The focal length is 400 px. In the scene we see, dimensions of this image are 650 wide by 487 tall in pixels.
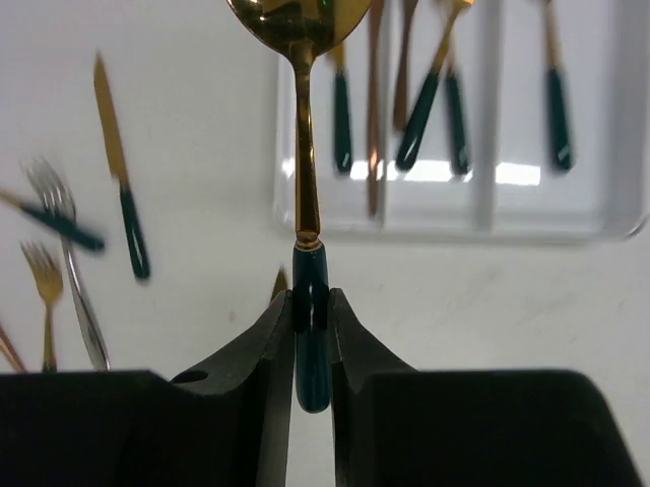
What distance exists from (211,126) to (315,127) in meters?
0.088

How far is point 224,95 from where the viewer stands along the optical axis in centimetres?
33.3

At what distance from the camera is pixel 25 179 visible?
34.6 centimetres

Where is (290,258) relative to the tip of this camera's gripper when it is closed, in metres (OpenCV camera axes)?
(-0.025, -0.009, 0.189)

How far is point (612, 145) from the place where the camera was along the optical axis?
31.3 cm

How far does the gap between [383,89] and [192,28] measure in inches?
6.58

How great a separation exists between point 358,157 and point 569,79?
0.177 meters

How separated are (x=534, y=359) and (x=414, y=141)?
20.6cm

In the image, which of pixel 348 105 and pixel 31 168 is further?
pixel 31 168

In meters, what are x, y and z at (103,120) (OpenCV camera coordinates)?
(-0.191, -0.108, 0.339)

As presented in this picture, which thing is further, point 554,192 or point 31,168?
point 31,168

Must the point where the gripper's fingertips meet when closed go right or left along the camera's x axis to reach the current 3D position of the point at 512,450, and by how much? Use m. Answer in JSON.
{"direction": "right", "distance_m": 0.019}

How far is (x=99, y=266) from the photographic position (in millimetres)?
347

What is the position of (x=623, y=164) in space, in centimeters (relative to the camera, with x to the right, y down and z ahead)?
(22.9, -6.3, 30.7)

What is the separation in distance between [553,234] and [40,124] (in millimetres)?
442

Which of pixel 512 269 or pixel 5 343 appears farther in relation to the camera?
pixel 5 343

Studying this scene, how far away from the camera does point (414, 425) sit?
31mm

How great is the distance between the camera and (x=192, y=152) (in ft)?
1.107

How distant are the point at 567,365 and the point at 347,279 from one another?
0.197m

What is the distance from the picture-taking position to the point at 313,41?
116 mm

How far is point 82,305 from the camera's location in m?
0.350

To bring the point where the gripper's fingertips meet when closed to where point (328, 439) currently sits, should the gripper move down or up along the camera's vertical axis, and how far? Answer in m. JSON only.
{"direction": "down", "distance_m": 0.149}

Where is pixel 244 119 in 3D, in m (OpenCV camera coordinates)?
(-0.069, -0.106, 0.333)

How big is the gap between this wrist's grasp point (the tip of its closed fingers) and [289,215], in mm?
194

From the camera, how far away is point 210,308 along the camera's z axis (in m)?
0.345
